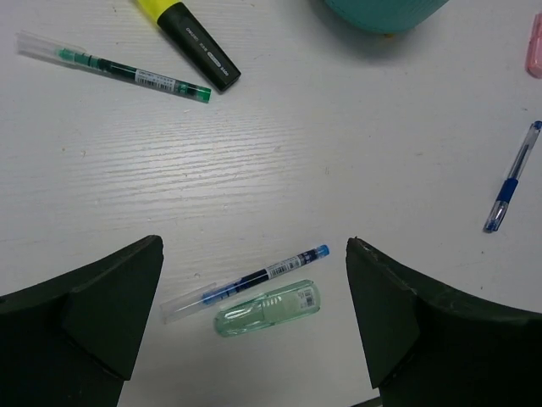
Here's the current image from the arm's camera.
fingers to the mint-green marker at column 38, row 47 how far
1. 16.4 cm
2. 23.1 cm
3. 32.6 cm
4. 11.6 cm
2. 23.1 cm
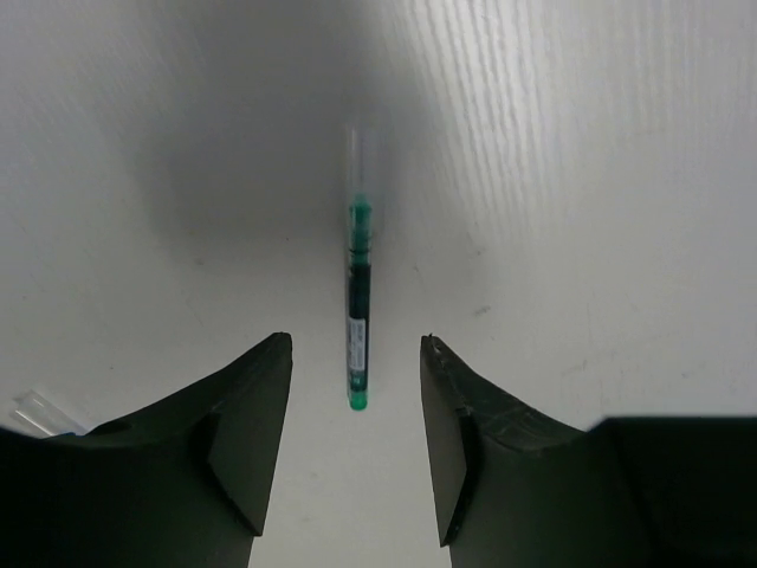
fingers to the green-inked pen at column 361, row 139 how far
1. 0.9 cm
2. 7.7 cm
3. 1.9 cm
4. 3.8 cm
2. 7.7 cm
